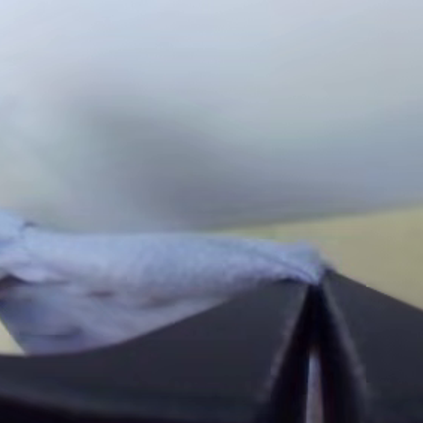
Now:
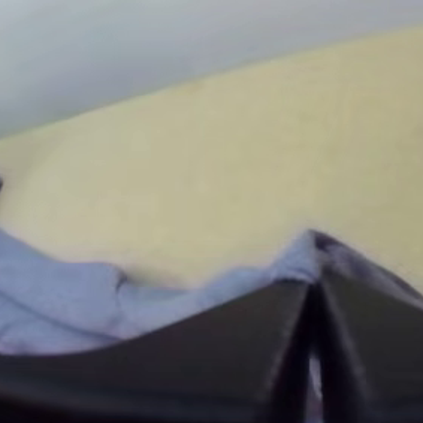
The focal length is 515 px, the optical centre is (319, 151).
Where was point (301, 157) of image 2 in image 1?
hidden
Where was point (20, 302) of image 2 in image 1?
out of view
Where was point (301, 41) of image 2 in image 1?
[362, 180]
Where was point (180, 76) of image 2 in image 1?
[244, 200]
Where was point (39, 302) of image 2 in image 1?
out of view
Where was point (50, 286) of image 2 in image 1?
out of view
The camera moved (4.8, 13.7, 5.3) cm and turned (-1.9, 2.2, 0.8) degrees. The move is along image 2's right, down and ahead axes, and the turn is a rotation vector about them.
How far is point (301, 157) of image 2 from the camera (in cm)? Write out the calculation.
Match in image 1: hidden, so can't triangulate
Estimated depth ≈ 35.1 cm
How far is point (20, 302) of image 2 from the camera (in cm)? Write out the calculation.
Match in image 1: out of view, so can't triangulate
Estimated depth ≈ 30.6 cm
